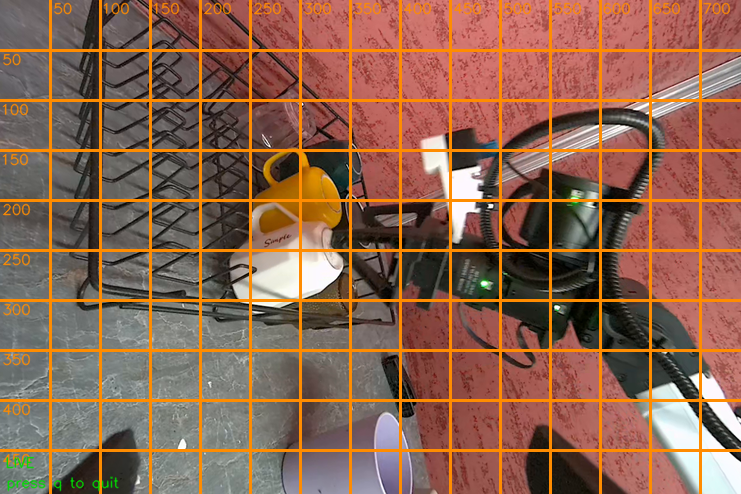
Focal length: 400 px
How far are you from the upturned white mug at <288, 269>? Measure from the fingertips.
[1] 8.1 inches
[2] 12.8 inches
2
